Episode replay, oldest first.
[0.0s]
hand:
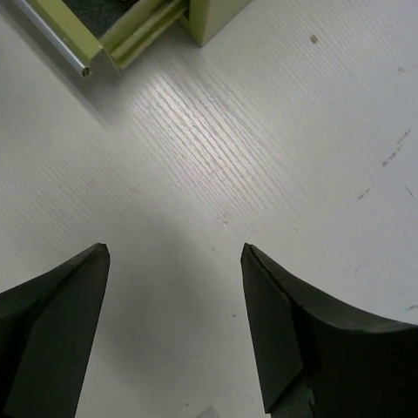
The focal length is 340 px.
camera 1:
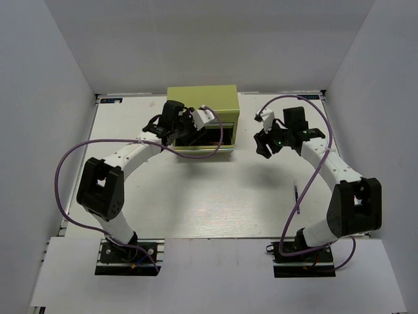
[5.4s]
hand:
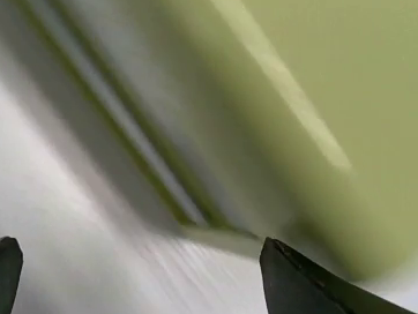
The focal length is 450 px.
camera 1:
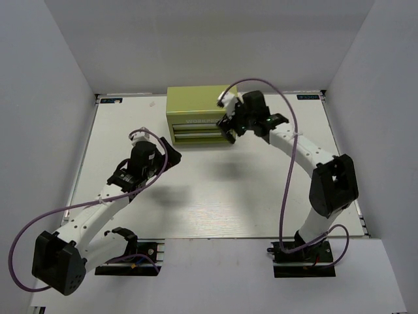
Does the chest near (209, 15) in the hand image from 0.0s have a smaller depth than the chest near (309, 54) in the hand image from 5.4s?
no

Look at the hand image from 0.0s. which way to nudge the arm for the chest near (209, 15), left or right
right

